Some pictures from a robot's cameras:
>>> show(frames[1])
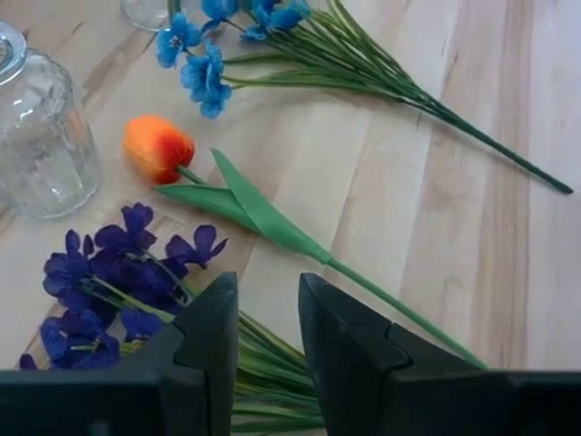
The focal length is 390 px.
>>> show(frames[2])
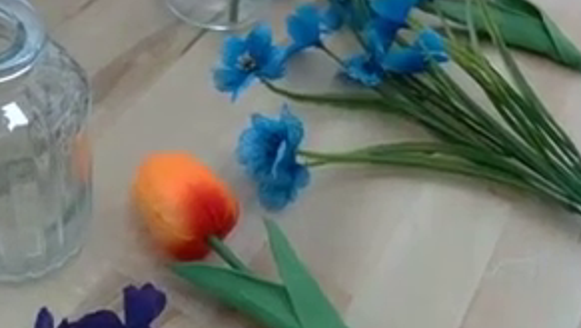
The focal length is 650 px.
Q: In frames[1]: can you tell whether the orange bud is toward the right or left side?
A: Left.
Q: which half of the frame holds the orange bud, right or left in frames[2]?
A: Left.
